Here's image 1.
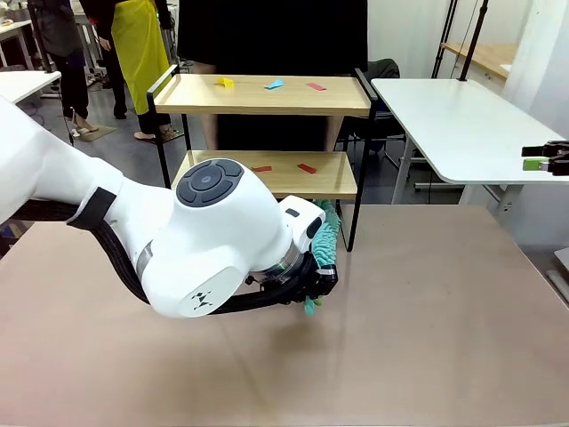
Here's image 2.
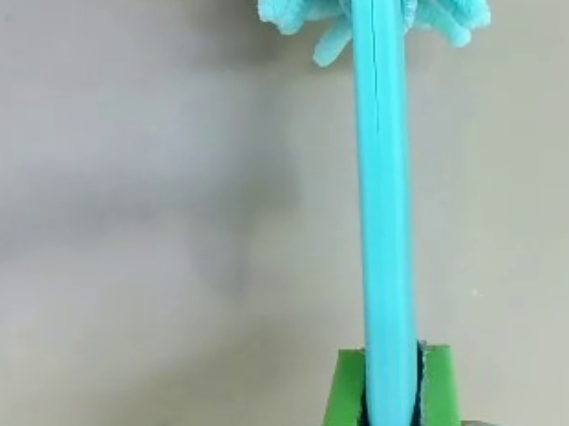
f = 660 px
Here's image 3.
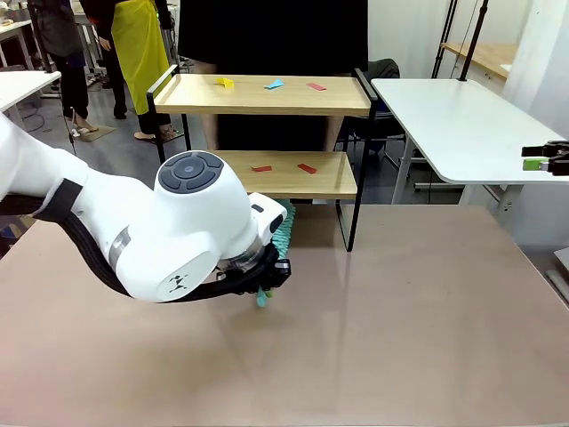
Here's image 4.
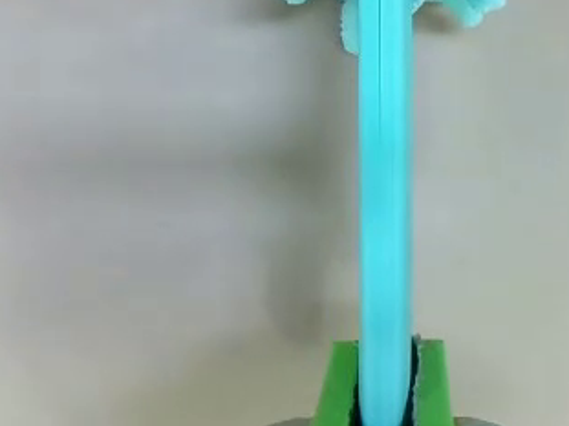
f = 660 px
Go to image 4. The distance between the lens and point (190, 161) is 7.6 inches.
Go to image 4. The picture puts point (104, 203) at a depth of 7.5 inches.
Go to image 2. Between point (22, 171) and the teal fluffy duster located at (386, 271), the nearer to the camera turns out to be the teal fluffy duster located at (386, 271).
